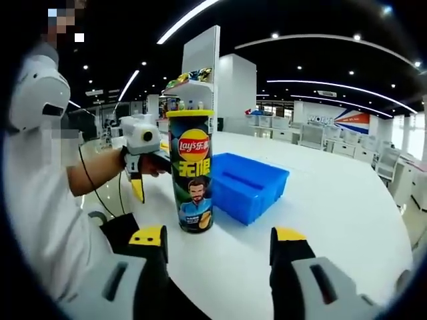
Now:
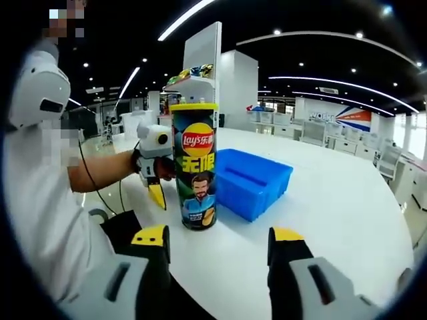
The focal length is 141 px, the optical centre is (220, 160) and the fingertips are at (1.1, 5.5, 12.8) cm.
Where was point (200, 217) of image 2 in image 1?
[197, 220]
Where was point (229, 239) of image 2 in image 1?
[226, 242]
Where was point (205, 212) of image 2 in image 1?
[202, 215]
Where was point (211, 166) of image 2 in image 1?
[207, 171]
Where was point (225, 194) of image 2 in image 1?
[222, 198]
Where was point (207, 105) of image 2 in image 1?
[202, 111]
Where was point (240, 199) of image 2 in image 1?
[237, 202]
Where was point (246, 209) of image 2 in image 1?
[242, 213]
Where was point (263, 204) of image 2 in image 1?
[260, 207]
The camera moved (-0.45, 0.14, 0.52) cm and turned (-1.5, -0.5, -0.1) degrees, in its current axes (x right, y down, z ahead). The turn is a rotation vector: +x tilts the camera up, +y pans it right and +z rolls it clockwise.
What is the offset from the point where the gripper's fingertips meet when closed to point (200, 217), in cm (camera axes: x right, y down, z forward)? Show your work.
Match in image 1: (197, 220)
Lens distortion: small
Without the rotation = (197, 220) rotated by (1.5, 0.5, 0.1) degrees = (198, 216)
Parallax in x = 198 - 200 = -2 px, too small to triangulate
Depth: about 21.7 cm
Right of the camera: about -3.3 cm
Down from the camera: about 9.4 cm
From the fingertips = (right, down, depth) - fingertips = (-3.3, 9.4, 21.7) - (1.1, 5.5, 12.8) = (-4.4, 3.9, 8.9) cm
If I closed now, would that point be between the fingertips? no
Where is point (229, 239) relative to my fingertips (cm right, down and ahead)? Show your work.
Match in image 1: (226, 242)
Lens distortion: too large to triangulate
Depth: about 20.8 cm
Right of the camera: about 1.5 cm
Down from the camera: about 13.2 cm
From the fingertips = (right, down, depth) - fingertips = (1.5, 13.2, 20.8) - (1.1, 5.5, 12.8) = (0.4, 7.7, 8.0) cm
If I closed now, would that point be between the fingertips? no
